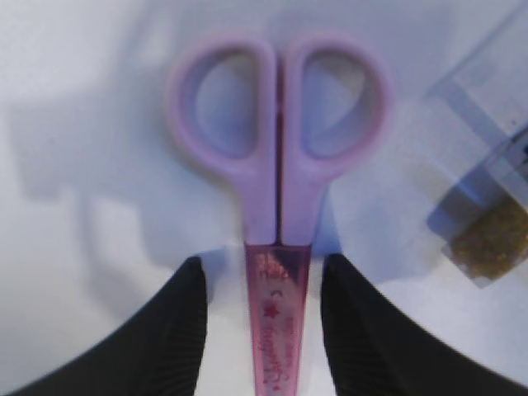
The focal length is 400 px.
If the robot turns its camera a little to the left, does the gold glitter glue stick near (483, 242) move toward the middle of the view?
A. no B. yes

A

Scanning upward from the bottom edge of the image, which of the pink scissors near (278, 173) or the gold glitter glue stick near (483, 242) do you hit first?
A. the pink scissors B. the gold glitter glue stick

B

If the image is revealed gradually from the bottom up, which of the pink scissors near (278, 173) or the gold glitter glue stick near (483, 242) appears last?
A. the gold glitter glue stick B. the pink scissors

B

Which way, left or right, would I slide the gripper in a photo edit to move it toward the gold glitter glue stick near (483, 242)?
A. right B. left

A

